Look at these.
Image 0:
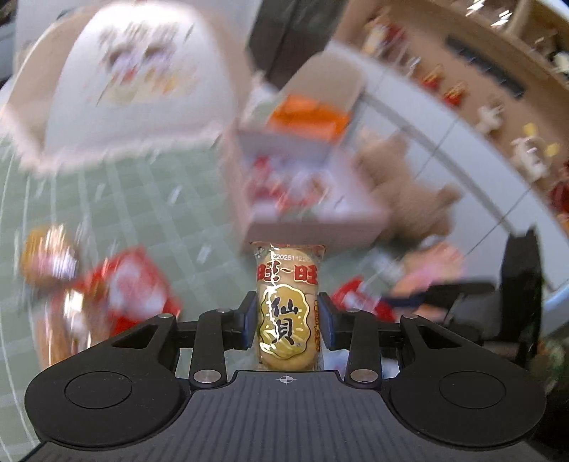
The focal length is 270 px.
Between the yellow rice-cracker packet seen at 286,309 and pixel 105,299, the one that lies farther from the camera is pixel 105,299.
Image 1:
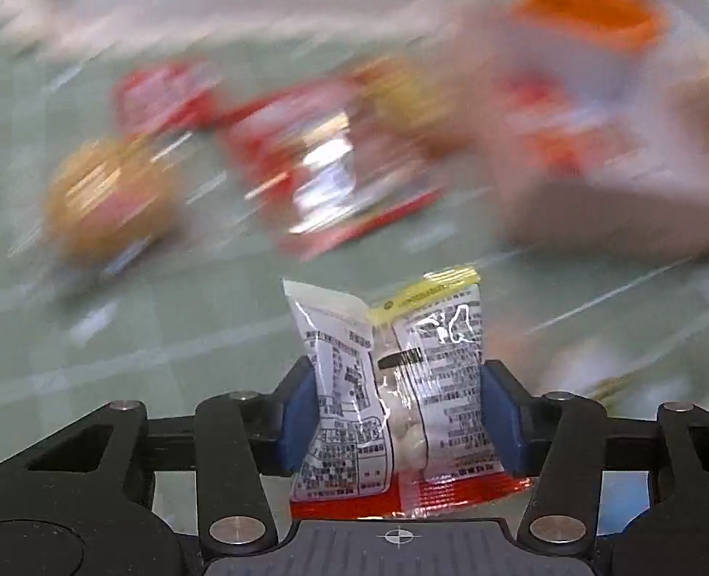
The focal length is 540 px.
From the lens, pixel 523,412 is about 10.0 cm away.
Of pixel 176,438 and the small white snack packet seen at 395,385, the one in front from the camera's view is pixel 176,438.
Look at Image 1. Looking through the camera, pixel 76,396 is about 22.0 cm away.
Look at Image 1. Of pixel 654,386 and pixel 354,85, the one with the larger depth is pixel 354,85.
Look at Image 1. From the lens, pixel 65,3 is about 35.2 cm away.
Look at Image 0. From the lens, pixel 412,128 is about 105.4 cm away.
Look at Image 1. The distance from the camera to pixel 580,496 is 6.8 cm.
